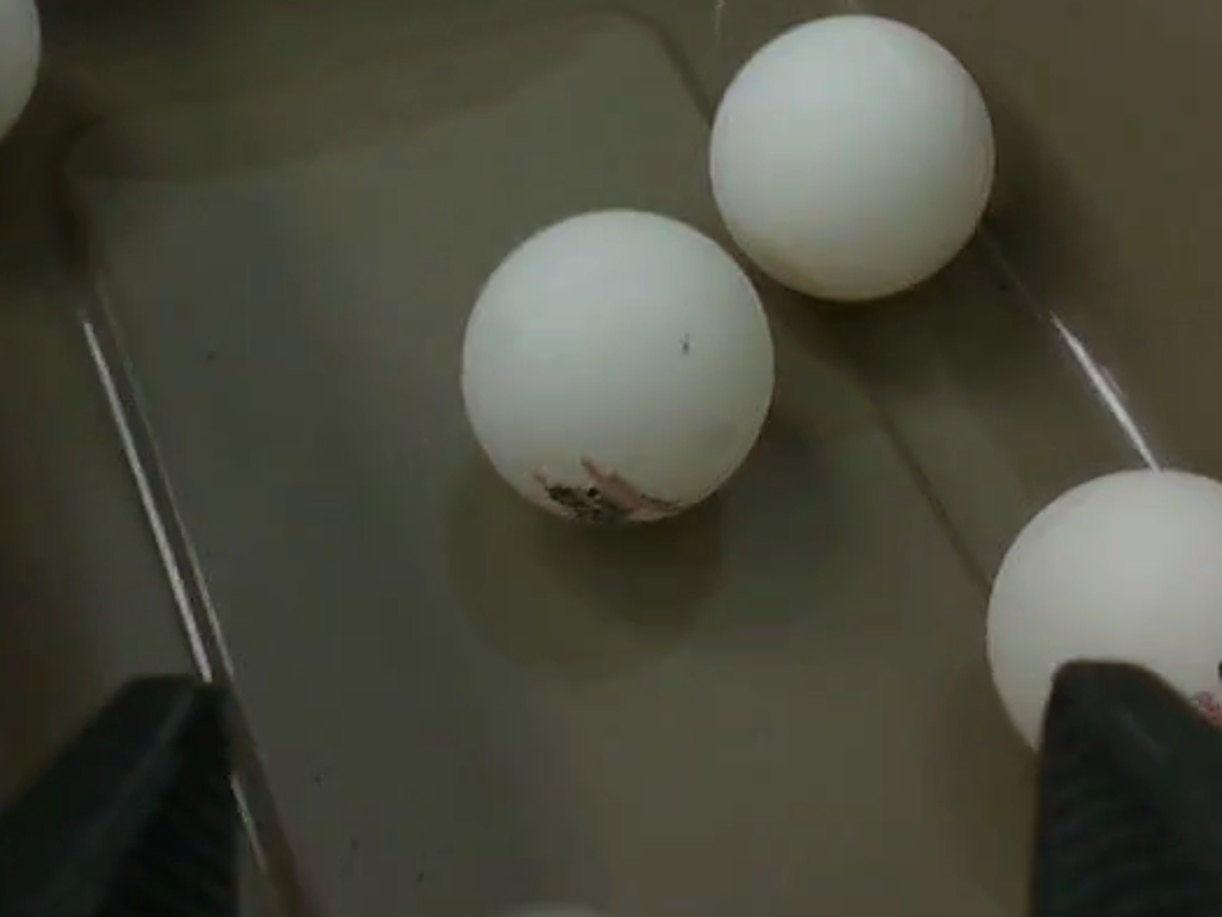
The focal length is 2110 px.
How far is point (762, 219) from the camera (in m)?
0.296
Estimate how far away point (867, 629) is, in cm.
28.5
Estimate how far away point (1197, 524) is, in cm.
25.2
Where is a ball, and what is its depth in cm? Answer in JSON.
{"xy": [615, 329], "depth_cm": 26.7}
